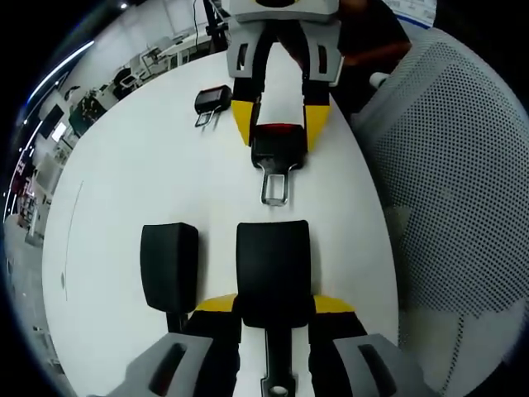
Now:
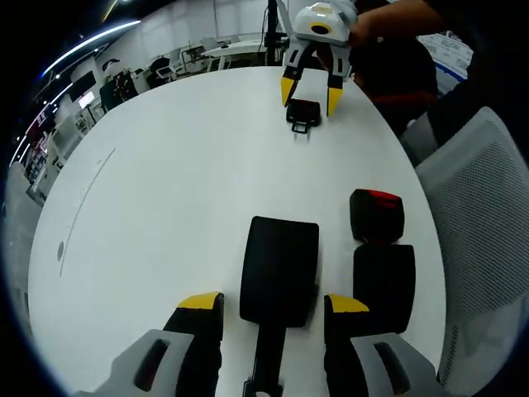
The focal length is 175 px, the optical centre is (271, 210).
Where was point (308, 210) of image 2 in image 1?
[199, 205]
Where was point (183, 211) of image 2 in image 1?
[123, 225]
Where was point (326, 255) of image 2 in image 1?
[213, 247]
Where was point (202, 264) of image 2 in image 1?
[135, 264]
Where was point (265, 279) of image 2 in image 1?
[151, 273]
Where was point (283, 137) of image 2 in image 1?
[192, 135]
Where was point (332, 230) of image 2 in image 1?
[219, 221]
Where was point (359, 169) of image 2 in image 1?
hidden
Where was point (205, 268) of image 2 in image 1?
[136, 267]
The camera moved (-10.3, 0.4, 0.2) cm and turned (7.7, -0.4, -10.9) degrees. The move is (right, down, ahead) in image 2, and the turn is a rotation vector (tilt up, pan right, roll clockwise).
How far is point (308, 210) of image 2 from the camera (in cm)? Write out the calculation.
Match in image 1: (199, 205)
Lens distortion: small
With the camera's turn undone = (199, 205) rotated by (-7.7, 0.4, 10.9) degrees = (200, 215)
Parallax in x = 200 - 308 = -108 px
Pixels from centre = 200 - 271 = -71 px
Depth = (focal length × move right - pixels from centre × move ahead) / parallax = (175 × (-10.3) - (-71) × 0.2) / (-108) = (-1802.5 - (-14.2)) / (-108) = -1788.3 / (-108) = 16.6 cm
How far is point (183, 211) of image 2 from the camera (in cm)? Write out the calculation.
Match in image 1: (123, 225)
Lens distortion: too large to triangulate
Estimated depth ≈ 16.2 cm
